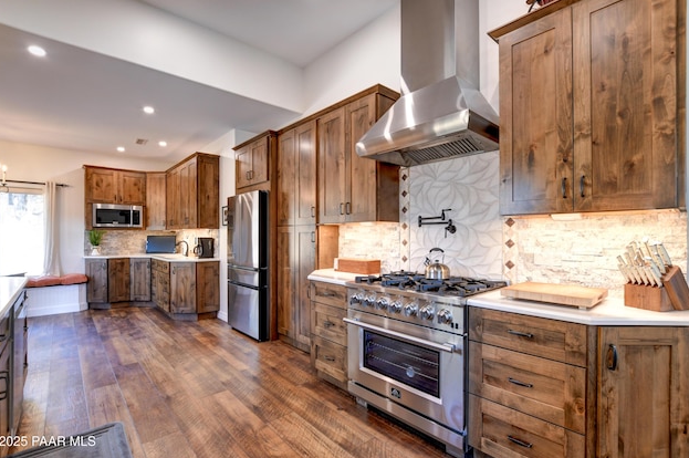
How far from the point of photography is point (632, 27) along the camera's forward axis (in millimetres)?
1620

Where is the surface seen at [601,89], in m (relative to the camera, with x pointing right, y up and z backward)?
(1.32, 0.72, -1.70)

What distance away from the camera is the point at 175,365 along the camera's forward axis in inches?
129

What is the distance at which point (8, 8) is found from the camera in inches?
95.8

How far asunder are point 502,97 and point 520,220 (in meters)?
0.84

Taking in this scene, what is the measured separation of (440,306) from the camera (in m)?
1.99

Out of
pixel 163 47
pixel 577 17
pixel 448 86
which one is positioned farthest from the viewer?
pixel 163 47

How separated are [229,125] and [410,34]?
121 inches

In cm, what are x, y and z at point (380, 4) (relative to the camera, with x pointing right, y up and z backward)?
(35, 217, -319)

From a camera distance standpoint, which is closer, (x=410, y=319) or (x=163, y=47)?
(x=410, y=319)

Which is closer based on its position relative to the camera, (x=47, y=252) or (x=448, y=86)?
(x=448, y=86)

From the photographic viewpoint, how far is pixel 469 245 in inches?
101

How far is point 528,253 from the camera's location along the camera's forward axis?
7.48 feet

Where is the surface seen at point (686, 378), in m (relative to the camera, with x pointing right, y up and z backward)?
(1.46, -0.64, -1.42)

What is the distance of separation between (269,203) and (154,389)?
2.17 m

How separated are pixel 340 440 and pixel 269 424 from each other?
20.5 inches

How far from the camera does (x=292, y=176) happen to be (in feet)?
12.4

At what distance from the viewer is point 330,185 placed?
3271 mm

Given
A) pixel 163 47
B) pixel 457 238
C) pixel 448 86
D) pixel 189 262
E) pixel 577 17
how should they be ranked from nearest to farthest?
pixel 577 17 < pixel 448 86 < pixel 457 238 < pixel 163 47 < pixel 189 262

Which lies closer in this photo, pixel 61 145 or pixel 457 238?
pixel 457 238

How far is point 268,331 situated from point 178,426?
1.76 metres

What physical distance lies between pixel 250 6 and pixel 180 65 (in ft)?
2.94

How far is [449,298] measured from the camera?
6.36ft
